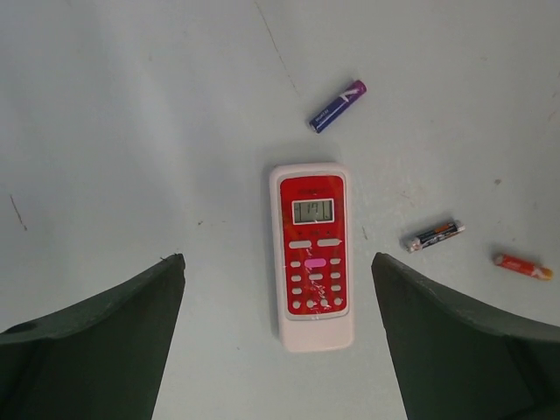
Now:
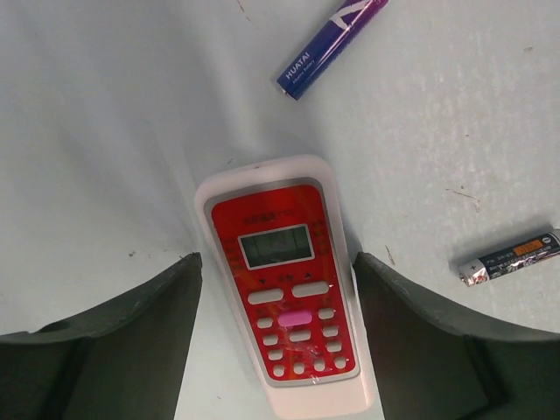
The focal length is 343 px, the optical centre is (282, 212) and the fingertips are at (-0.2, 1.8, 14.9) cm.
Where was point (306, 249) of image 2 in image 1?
[329, 215]
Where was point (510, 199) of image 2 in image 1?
[430, 201]
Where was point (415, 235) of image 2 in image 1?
[379, 220]
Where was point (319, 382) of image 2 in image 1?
[321, 318]
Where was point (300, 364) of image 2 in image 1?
[311, 300]
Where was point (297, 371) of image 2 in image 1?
[308, 305]
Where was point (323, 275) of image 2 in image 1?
[337, 233]
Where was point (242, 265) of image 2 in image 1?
[290, 221]
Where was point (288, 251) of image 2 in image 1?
[318, 215]
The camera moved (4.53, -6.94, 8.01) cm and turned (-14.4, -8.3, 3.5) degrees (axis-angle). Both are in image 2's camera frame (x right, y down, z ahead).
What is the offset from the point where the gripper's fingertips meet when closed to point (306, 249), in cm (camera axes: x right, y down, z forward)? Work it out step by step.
Same point in image 1: (329, 215)
Lens distortion: small
Corrected for the turn = (329, 215) rotated by (14.4, 8.3, -3.5) degrees = (381, 121)
Parallax in y = 121 - 249 = -128 px
Pixels from centre = 121 - 212 = -91 px
Depth = (focal length * move down - pixels from centre * move ahead) / parallax = (343 * (-6.94) - (-91) * 8.01) / (-128) = (-2380.42 - (-728.91)) / (-128) = -1651.51 / (-128) = 12.9 cm
Right of the camera = (x - centre x) * depth / focal length = (306 - 282) * 12.9 / 343 = 0.9 cm
Down from the camera = (y - centre y) * depth / focal length = (249 - 212) * 12.9 / 343 = 1.4 cm
From the fingertips = (right, down, depth) - fingertips = (0.9, 1.4, 12.9) - (-0.2, 1.8, 14.9) = (1.1, -0.4, -2.0) cm
Would the fingertips close on that exact spot? no
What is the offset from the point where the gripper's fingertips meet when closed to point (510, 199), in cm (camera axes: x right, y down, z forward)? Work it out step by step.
Same point in image 1: (430, 201)
Lens distortion: small
Corrected for the turn = (430, 201) rotated by (14.4, 8.3, -3.5) degrees = (498, 95)
Parallax in y = 95 - 199 = -104 px
Pixels from centre = 95 - 212 = -117 px
Depth = (focal length * move down - pixels from centre * move ahead) / parallax = (343 * (-6.94) - (-117) * 8.01) / (-104) = (-2380.42 - (-937.17)) / (-104) = -1443.25 / (-104) = 13.9 cm
Right of the camera = (x - centre x) * depth / focal length = (510 - 282) * 13.9 / 343 = 9.2 cm
Down from the camera = (y - centre y) * depth / focal length = (199 - 212) * 13.9 / 343 = -0.5 cm
From the fingertips = (right, down, depth) - fingertips = (9.2, -0.5, 13.9) - (-0.2, 1.8, 14.9) = (9.4, -2.3, -1.0) cm
Would the fingertips close on that exact spot? no
